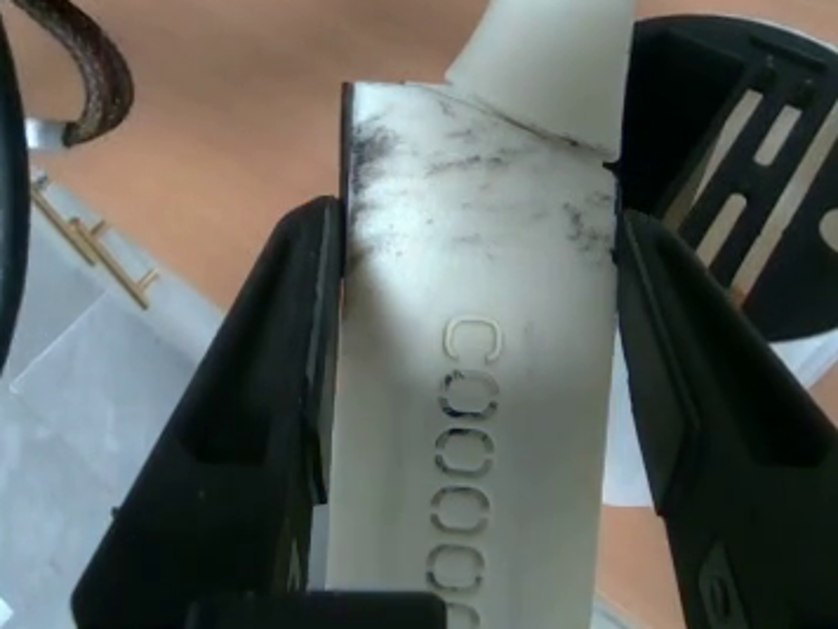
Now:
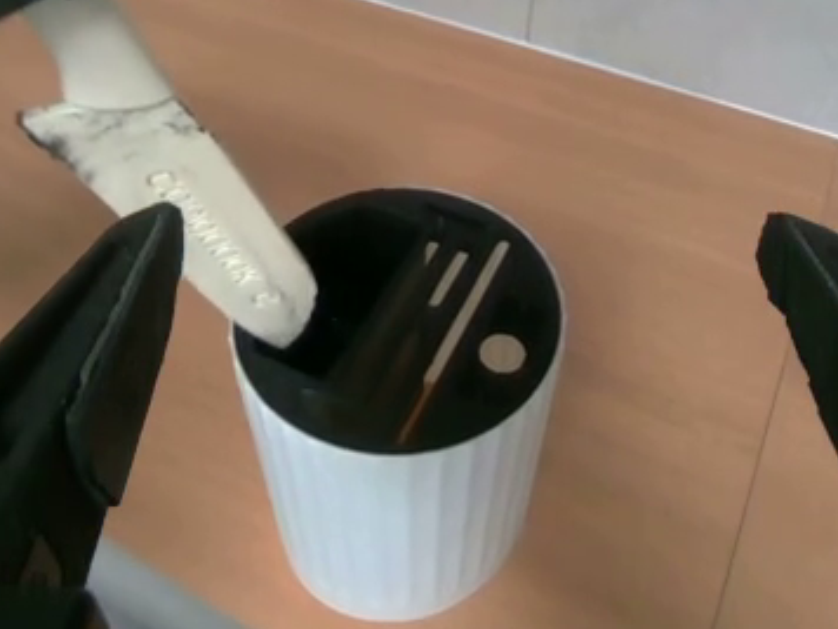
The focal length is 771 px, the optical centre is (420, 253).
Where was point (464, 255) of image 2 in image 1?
[794, 109]
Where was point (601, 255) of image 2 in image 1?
out of view
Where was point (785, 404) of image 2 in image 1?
out of view
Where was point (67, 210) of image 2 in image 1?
[262, 32]
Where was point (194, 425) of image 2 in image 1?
hidden
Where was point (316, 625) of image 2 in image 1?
hidden
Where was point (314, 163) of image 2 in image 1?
out of view
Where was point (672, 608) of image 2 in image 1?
out of view
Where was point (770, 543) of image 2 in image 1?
out of view
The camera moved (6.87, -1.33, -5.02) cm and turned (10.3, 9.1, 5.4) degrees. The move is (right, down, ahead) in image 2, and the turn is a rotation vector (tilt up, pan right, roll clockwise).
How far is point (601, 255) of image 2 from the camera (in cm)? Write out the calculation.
Match in image 1: out of view, so can't triangulate
Depth by eye ≈ 62.4 cm
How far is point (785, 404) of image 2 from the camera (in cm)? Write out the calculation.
Match in image 1: out of view, so can't triangulate
Depth by eye ≈ 52.8 cm
